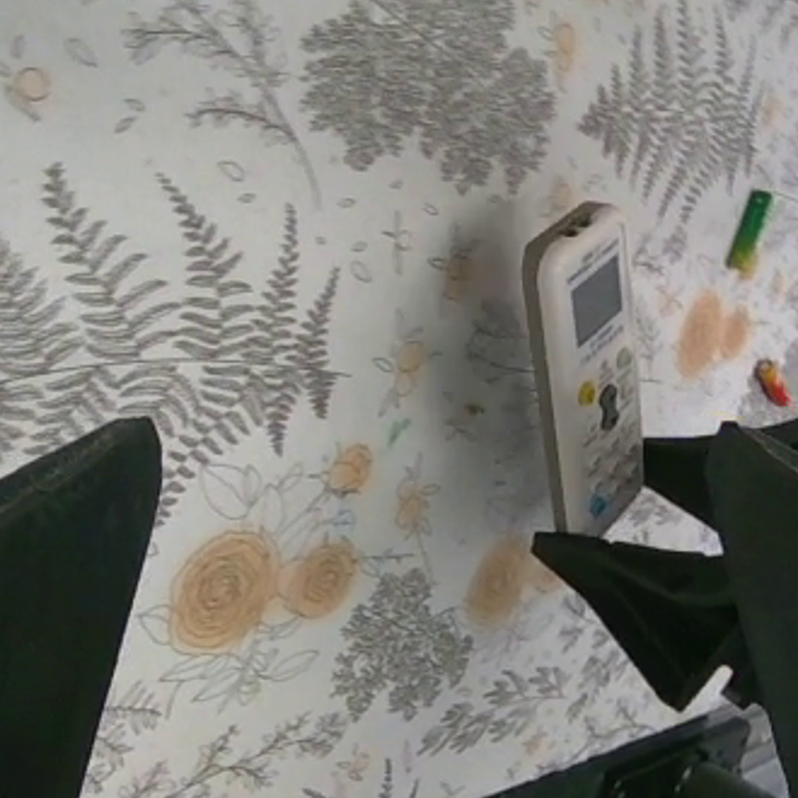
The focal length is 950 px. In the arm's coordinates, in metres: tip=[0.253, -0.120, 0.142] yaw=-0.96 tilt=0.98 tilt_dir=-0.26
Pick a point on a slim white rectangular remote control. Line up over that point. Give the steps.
Slim white rectangular remote control: at (576, 281)
Where the gripper would land: (48, 296)
Gap right in the image ≈ 0.151 m
Gap up in the image ≈ -0.016 m
Image right, in the arm's axes = (cos(yaw), sin(yaw)) = (cos(-0.96), sin(-0.96)) = (0.574, -0.819)
Image up, in the arm's axes = (-sin(yaw), cos(yaw)) = (0.819, 0.574)
Move = gap right * image right + gap up * image up = 0.151 * (0.574, -0.819) + (-0.016) * (0.819, 0.574) = (0.074, -0.133) m
New position = tip + move = (0.253, -0.120) + (0.074, -0.133) = (0.327, -0.253) m
Length of the move = sqrt(0.074^2 + (-0.133)^2) = 0.152 m
Lined up to begin with (within 0.02 m)? 0.152 >= 0.02, so no
